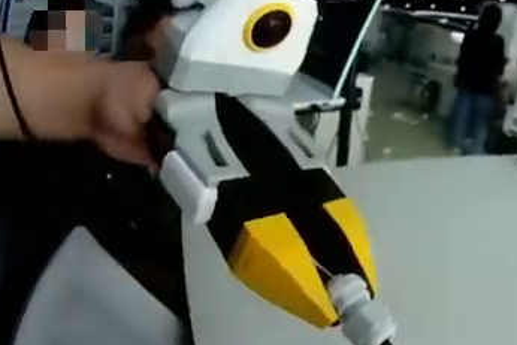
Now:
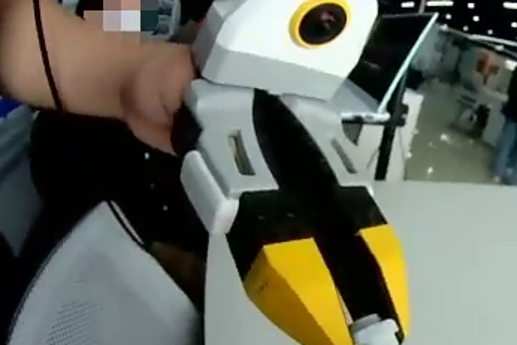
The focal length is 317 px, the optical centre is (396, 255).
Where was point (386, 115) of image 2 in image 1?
[341, 100]
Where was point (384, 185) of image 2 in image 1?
[347, 170]
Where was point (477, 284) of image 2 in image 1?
[453, 254]
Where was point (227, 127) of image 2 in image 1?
[198, 128]
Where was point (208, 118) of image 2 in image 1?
[179, 123]
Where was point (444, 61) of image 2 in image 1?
[390, 41]
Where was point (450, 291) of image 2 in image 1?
[428, 265]
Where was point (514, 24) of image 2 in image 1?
out of view
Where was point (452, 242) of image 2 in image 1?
[422, 217]
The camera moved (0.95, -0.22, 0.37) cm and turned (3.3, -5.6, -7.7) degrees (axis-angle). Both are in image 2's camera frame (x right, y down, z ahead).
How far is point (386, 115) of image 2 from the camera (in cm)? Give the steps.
In image 1: (341, 100)
Lens distortion: too large to triangulate
Estimated depth: about 60.4 cm
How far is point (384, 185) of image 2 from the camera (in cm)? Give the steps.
In image 1: (347, 170)
Lens distortion: small
With the camera's turn undone = (347, 170) rotated by (-3.3, 5.6, 7.7) degrees = (389, 186)
Disparity in x = 389 - 384 = 5 px, too small to triangulate
Estimated depth: about 68.7 cm
